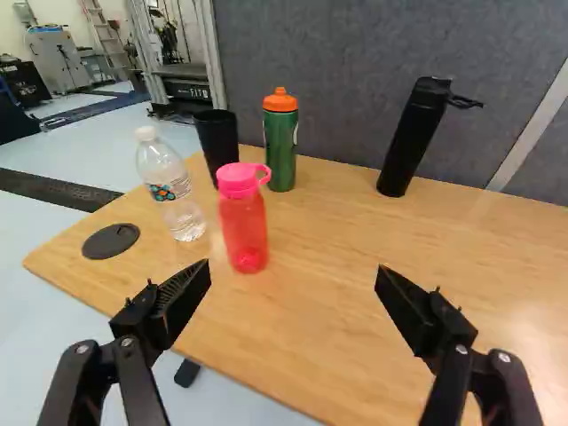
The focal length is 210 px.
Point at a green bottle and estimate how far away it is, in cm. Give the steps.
Pixel: (280, 154)
Endpoints: (280, 87), (280, 192)
Apparent span = 192 - 87 = 105 px
Real span ≈ 22.2 cm
Depth = focal length · real span / apparent span = 210 · 22.2 / 105 = 44.4 cm
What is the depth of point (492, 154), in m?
0.549
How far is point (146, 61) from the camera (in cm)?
251.3
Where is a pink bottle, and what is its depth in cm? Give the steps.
Pixel: (242, 221)
Endpoints: (220, 218), (265, 218)
Apparent span = 265 - 220 = 45 px
Real span ≈ 6.2 cm
Depth = focal length · real span / apparent span = 210 · 6.2 / 45 = 28.9 cm
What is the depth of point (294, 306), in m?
0.317
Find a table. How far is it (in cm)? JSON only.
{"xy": [328, 354], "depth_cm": 27.1}
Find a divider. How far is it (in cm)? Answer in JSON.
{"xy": [338, 81], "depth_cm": 56.9}
